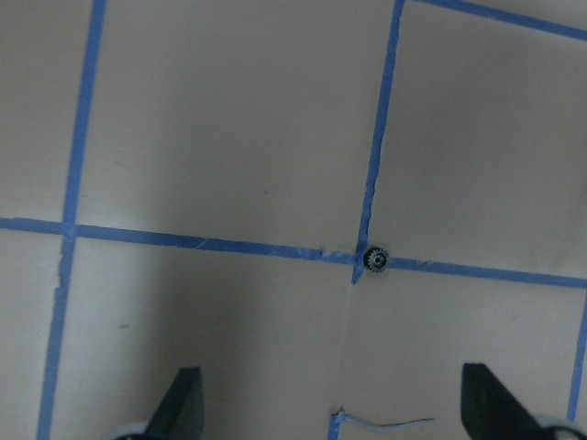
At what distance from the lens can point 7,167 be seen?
293 mm

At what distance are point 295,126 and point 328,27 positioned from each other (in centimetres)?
8.0

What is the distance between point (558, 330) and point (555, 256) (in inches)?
2.55

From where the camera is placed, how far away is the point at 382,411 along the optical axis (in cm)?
34.5

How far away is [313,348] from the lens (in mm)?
333

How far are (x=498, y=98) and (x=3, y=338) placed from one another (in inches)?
16.45

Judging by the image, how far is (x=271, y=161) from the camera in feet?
1.05

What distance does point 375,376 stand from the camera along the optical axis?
1.122ft

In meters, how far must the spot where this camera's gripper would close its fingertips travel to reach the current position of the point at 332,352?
0.18

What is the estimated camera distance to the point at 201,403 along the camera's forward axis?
0.15m

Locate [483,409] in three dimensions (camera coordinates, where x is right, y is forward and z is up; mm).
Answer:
(57, 128, -57)

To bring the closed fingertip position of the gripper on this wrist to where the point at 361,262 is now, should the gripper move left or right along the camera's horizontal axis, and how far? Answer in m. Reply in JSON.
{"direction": "right", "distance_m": 0.040}

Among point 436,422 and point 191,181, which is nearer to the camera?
point 191,181

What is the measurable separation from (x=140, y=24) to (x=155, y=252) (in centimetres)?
16.5

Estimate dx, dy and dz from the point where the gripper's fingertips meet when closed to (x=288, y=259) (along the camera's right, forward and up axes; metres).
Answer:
(-0.018, 0.168, 0.028)

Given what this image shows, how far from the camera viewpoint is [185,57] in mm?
309

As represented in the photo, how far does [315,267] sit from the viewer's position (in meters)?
0.33

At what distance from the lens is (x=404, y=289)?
1.128ft

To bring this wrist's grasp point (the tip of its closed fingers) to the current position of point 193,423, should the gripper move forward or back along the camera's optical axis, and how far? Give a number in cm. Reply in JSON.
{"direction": "back", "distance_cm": 2.7}

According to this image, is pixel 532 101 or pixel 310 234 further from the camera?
pixel 532 101

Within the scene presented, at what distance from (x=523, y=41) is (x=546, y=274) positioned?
0.644 ft

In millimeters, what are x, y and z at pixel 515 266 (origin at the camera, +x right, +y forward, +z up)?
(185, 359, -38)

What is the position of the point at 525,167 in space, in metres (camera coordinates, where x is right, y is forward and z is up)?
(0.192, 0.355, 0.046)

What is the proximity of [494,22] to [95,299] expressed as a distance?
37.9 cm

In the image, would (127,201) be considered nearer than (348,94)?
Yes
